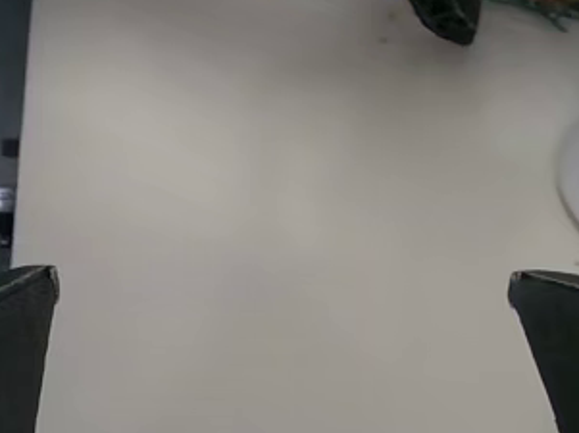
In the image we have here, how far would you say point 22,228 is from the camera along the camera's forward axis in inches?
11.58

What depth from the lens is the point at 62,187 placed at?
30.4cm

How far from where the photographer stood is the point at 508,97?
38.4 cm

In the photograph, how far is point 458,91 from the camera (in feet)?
1.243

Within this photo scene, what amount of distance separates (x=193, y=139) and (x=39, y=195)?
0.070 m

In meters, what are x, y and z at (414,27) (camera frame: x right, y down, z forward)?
(0.064, -0.097, 0.397)

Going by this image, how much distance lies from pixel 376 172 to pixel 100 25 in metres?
0.146

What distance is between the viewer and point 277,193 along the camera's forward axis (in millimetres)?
322

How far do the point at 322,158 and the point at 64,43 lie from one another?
131 millimetres

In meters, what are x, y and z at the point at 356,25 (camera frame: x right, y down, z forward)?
(0.034, -0.097, 0.389)

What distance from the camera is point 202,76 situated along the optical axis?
0.350 metres

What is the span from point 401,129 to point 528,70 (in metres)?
0.087

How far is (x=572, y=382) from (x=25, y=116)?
280mm

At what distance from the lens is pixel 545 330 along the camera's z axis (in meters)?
0.098

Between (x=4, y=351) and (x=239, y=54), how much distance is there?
29.7 centimetres

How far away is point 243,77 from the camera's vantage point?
13.95 inches

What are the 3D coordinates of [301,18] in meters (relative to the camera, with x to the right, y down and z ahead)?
(0.006, -0.100, 0.384)

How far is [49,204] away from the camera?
299mm
